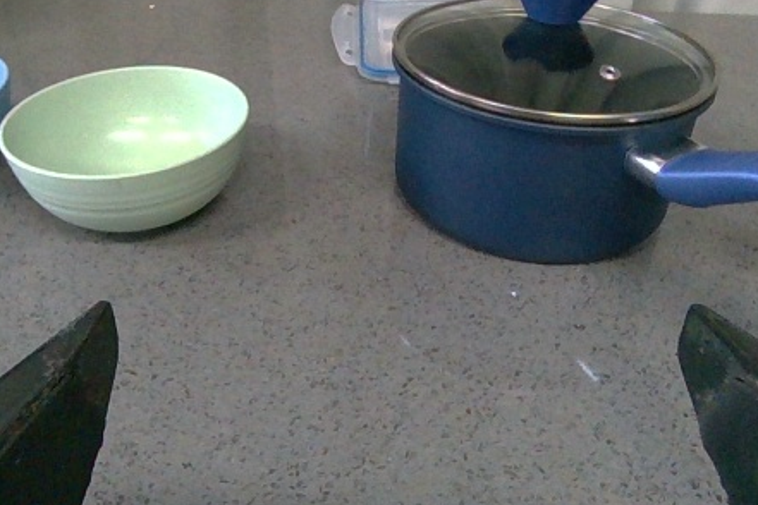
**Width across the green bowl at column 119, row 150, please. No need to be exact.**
0.12m

